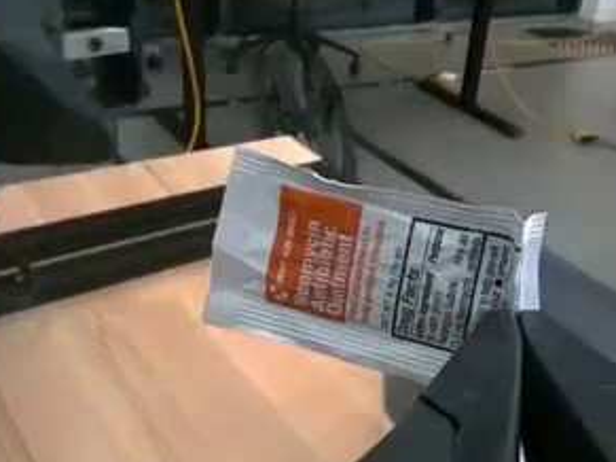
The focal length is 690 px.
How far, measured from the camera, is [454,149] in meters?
2.790

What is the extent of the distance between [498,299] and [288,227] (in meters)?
0.043

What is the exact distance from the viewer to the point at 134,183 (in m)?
0.661

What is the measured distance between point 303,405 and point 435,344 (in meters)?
0.331

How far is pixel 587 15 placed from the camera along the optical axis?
14.443 ft

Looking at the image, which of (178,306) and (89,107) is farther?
(178,306)

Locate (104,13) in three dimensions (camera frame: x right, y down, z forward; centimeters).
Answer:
(-7.3, -8.1, 27.5)

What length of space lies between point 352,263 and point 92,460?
0.321m

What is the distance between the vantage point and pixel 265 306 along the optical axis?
133 millimetres

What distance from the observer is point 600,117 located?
3179 millimetres

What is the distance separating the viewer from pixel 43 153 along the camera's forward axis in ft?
0.700

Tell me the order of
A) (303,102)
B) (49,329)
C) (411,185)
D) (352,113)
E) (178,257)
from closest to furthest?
(49,329) → (178,257) → (303,102) → (411,185) → (352,113)

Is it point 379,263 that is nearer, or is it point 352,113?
point 379,263

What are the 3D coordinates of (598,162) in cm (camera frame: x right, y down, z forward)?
(124.1, -29.8, 277.7)

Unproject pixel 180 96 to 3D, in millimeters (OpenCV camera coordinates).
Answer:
(-495, -547, 2947)

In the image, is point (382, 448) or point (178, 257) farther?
point (178, 257)

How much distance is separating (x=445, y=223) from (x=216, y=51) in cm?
321.1

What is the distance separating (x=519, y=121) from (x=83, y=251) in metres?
2.847

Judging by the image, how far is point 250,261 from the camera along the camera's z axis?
5.31 inches

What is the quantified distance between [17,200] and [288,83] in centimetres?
166.1

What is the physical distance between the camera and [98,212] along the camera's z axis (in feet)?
1.961

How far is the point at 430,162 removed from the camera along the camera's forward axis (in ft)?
8.788

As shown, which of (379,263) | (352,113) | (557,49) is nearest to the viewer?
(379,263)
